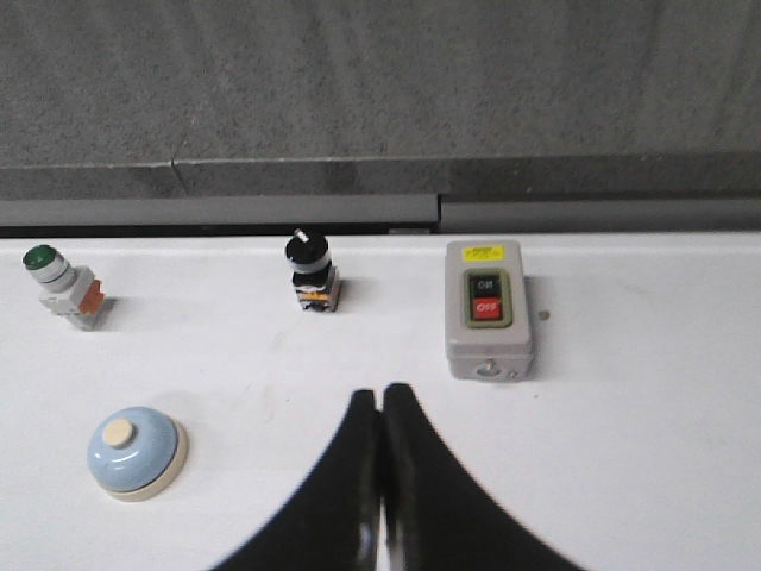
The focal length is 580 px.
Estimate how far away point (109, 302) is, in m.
0.514
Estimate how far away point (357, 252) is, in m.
0.510
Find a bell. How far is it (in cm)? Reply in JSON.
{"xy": [137, 450], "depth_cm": 38.2}
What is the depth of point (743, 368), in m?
0.391
